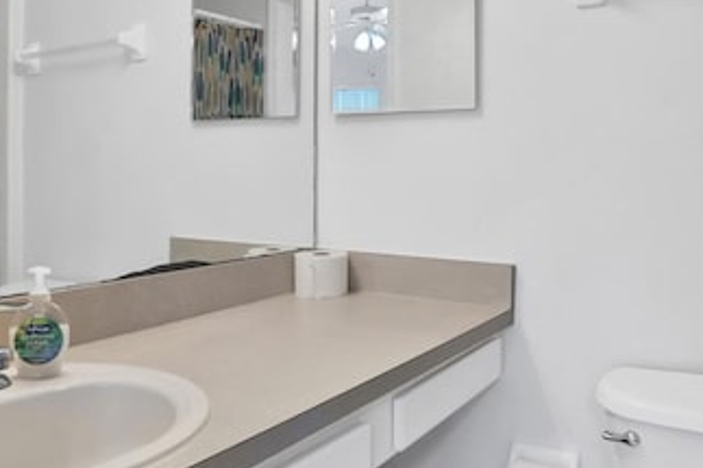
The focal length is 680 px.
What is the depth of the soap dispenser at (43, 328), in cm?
104.7
